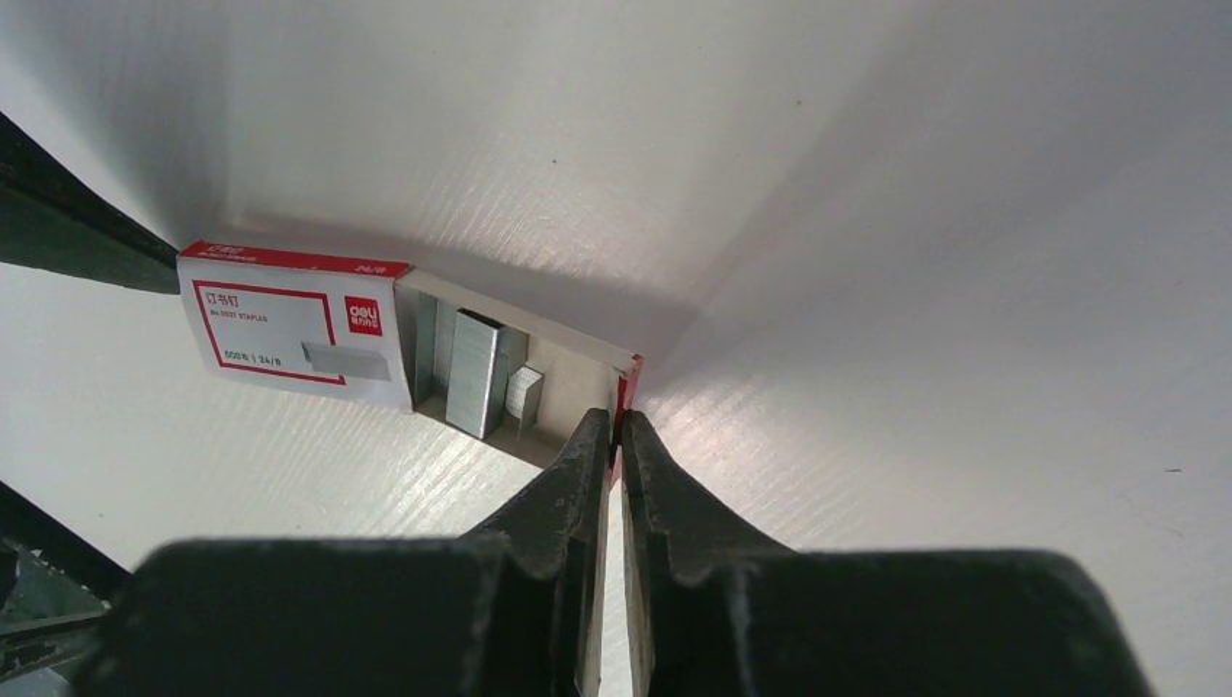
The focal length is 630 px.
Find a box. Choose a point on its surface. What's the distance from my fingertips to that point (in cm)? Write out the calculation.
Where the fingertips would meet: at (613, 421), depth ≈ 14.9 cm
Box: at (345, 327), depth ≈ 15.5 cm
Forward = object depth − fingertip depth = 15.5 − 14.9 = 0.6 cm
Right of the fingertips ≈ -6.7 cm
Down from the fingertips ≈ -2.3 cm
Straight-line distance = √(forward² + right² + down²) = √(0.6² + (-6.7)² + (-2.3)²) = 7.1 cm
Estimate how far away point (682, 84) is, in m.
0.121
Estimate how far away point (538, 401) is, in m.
0.162
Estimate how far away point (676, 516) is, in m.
0.084
